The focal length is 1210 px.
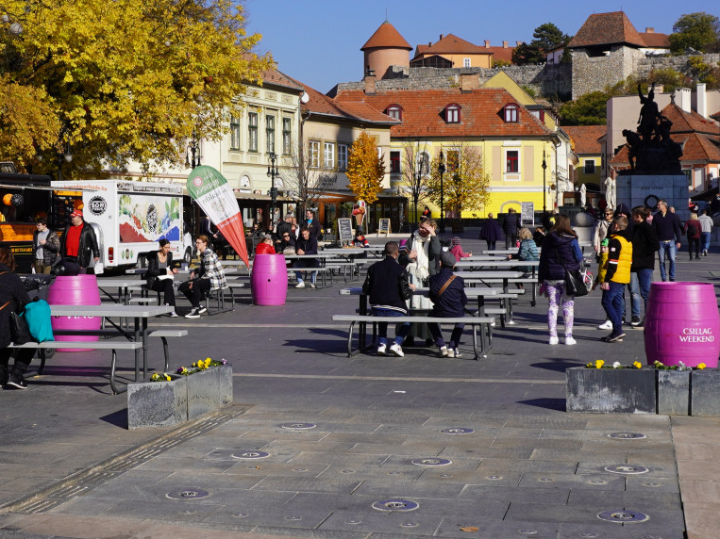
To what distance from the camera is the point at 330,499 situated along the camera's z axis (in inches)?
303

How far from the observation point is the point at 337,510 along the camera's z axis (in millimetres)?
7439

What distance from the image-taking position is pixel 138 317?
12563mm

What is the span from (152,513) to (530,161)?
74043 millimetres

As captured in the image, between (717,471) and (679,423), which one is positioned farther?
(679,423)

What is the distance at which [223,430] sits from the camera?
1011cm

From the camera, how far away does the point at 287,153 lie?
67.1 meters

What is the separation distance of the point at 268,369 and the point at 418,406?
3068 millimetres

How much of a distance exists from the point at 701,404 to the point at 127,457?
16.0ft

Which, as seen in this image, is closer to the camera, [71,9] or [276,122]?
[71,9]

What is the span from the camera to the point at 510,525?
23.3 ft

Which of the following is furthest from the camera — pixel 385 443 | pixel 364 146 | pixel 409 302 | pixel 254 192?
pixel 364 146

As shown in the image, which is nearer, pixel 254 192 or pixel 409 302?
pixel 409 302

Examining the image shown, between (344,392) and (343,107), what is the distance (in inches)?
2582

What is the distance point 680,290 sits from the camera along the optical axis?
11099 millimetres

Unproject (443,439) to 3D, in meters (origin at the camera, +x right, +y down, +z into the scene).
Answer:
(0.63, 1.32, 9.69)

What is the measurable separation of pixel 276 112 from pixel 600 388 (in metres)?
56.0

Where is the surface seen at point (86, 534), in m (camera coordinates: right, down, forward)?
(-1.55, 1.49, 6.85)

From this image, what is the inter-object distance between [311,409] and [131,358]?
4.73m

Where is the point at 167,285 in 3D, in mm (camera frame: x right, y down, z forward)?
(-3417, 268, 21338)

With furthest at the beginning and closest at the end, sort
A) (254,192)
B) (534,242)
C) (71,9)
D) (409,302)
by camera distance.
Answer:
(254,192) → (71,9) → (534,242) → (409,302)

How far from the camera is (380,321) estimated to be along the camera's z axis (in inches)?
576

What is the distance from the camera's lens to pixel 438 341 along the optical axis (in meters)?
15.5
